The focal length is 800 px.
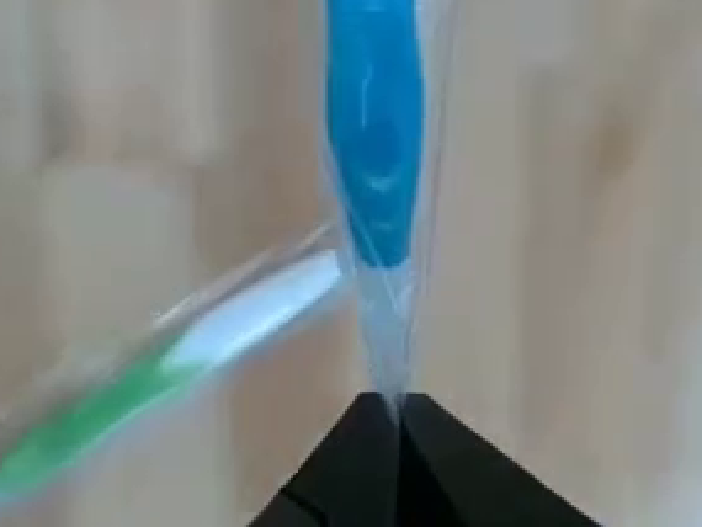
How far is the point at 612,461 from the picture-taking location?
0.31m

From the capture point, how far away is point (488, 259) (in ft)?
0.87

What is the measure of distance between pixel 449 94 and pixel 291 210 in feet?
0.21

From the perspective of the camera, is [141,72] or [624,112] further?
[624,112]

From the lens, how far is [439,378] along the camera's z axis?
26.2 cm

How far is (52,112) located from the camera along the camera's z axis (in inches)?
7.44

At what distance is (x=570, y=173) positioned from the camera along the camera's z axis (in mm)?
282

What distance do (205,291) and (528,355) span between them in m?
0.12

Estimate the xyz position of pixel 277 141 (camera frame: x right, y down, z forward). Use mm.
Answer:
(-20, -33, 221)

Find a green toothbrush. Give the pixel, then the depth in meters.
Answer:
(62, 432), 0.198 meters

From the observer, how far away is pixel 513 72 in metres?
0.26

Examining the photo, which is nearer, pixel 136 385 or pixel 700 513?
pixel 136 385

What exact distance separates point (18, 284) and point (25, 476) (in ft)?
0.16

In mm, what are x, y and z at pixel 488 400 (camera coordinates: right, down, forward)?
(47, 47, 274)

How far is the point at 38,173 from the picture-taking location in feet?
0.62

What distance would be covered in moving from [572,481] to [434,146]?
141 mm

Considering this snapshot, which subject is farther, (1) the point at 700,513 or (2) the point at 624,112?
(1) the point at 700,513

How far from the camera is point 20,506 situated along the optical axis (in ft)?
0.64
